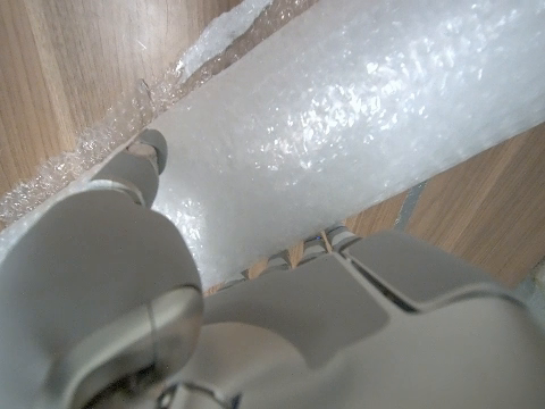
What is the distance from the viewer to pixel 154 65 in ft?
0.615

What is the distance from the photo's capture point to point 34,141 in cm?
18.4

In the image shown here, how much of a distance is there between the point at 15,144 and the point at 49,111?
0.043 m

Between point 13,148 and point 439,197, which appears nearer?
point 13,148

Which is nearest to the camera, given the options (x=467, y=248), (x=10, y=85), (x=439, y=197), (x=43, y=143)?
(x=10, y=85)

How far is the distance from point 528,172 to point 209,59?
0.382 m

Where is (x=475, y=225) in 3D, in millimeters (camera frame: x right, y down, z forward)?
(258, 26, 379)

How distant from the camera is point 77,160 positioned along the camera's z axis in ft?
0.662

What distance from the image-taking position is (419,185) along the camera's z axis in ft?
1.048

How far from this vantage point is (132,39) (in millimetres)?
175

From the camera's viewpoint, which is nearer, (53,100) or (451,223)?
(53,100)

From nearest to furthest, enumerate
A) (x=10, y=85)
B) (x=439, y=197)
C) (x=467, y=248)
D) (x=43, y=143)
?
(x=10, y=85)
(x=43, y=143)
(x=439, y=197)
(x=467, y=248)

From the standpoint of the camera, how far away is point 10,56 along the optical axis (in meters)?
0.156

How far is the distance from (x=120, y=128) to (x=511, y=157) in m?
0.413

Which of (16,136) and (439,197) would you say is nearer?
(16,136)

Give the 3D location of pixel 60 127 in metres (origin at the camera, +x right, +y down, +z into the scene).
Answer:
(-0.177, -0.059, 0.186)

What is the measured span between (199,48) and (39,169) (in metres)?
0.172

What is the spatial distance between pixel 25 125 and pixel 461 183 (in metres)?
0.446

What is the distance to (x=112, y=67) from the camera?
179 millimetres

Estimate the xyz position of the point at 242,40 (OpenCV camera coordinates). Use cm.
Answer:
(-2.5, -11.7, 19.7)

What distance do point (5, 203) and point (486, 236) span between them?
0.572m

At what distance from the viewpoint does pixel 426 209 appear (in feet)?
1.122

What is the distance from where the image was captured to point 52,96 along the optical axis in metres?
0.175
